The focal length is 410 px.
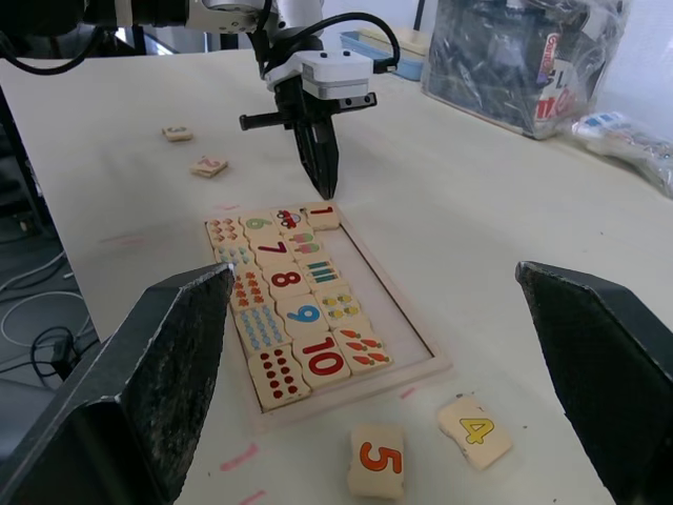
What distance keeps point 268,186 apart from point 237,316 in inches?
6.77

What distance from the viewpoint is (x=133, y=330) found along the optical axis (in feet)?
0.21

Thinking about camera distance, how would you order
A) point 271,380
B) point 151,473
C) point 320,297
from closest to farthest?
point 151,473
point 271,380
point 320,297

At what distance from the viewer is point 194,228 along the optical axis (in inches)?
13.53

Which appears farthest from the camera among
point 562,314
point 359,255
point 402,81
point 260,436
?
point 402,81

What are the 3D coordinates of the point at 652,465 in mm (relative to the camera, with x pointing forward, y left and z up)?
(61, -48, -32)

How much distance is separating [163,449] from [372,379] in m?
0.19

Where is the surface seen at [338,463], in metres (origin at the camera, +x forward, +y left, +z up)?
(0.205, -0.002, -0.108)

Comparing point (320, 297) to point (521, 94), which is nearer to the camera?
point (320, 297)

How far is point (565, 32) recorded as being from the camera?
50.4 centimetres

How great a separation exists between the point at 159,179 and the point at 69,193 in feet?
0.26

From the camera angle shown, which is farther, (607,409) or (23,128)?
(23,128)

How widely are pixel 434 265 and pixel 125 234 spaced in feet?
0.83

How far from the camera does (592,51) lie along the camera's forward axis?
0.52 m

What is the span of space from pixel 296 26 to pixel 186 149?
18.6 centimetres

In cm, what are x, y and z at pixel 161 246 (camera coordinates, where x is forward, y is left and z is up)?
(32.2, 13.7, 0.3)

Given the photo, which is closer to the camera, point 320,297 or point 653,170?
point 320,297

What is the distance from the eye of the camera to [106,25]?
1.031 ft

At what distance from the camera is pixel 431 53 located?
65.2cm

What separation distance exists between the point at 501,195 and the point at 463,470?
310 mm

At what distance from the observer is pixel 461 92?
632 mm

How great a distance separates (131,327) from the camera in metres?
0.07

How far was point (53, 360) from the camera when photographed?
95.9cm
